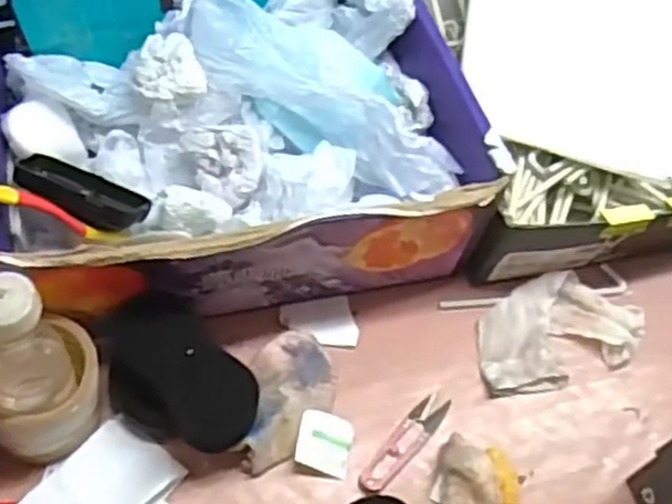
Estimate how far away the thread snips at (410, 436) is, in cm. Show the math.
Opposite edges: (440, 394), (361, 490)
Actual size ≈ 9.8 cm
Size in the image = √((440 - 361)² + (490 - 394)²) = 124 px
Focal length ≈ 800 px
Distance = focal length · actual size / size in the image = 800 · 9.8 / 124 = 63.2 cm
